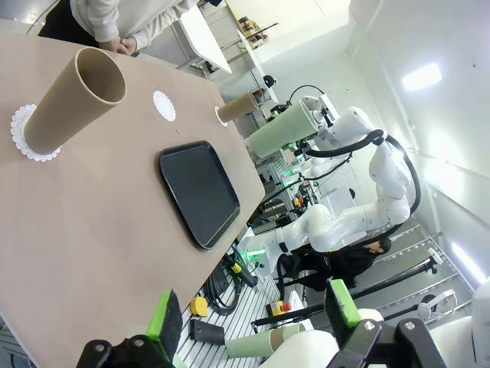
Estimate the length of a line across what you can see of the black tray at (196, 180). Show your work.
True size ≈ 26.1 cm
Opposite edges: (179, 146), (222, 233)
Size in the image = sqrt((222 - 179)^2 + (233 - 146)^2) = 97 px
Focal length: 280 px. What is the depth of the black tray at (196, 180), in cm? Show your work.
Distance = focal length * true size / size in the image = 280 * 26.1 / 97 = 75.3 cm
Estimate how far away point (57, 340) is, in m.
0.246
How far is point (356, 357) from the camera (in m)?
0.068
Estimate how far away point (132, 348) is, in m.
0.084
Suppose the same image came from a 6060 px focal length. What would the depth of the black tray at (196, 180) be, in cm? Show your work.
Distance = focal length * true size / size in the image = 6060 * 26.1 / 97 = 1630.6 cm
